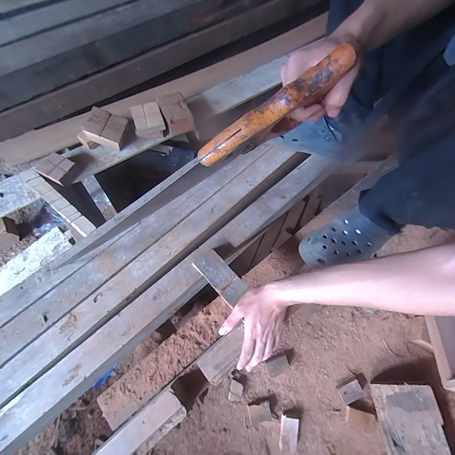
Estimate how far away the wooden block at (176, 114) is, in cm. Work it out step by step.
Endpoints: (169, 94), (183, 133)
True span ≈ 13.5 cm
Span in the image = √((183 − 169)² + (133 − 94)²) = 41 px
Focal length ≈ 230 px
Distance from the camera = focal length × true span / span in the image = 230 × 13.5 / 41 = 75.7 cm
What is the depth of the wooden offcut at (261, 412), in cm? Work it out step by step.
Endpoints: (249, 416), (271, 411)
True span ≈ 6.8 cm
Span in the image = √((271 − 249)² + (416 − 411)²) = 23 px
Distance from the camera = focal length × true span / span in the image = 230 × 6.8 / 23 = 68.0 cm
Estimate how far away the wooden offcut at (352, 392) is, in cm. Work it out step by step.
Endpoints: (340, 397), (361, 386)
True span ≈ 7.5 cm
Span in the image = √((361 − 340)² + (397 − 386)²) = 24 px
Distance from the camera = focal length × true span / span in the image = 230 × 7.5 / 24 = 71.9 cm
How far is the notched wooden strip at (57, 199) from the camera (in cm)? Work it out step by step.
Endpoints: (25, 170), (90, 233)
True span ≈ 24.7 cm
Span in the image = √((90 − 25)² + (233 − 170)²) = 91 px
Distance from the camera = focal length × true span / span in the image = 230 × 24.7 / 91 = 62.4 cm
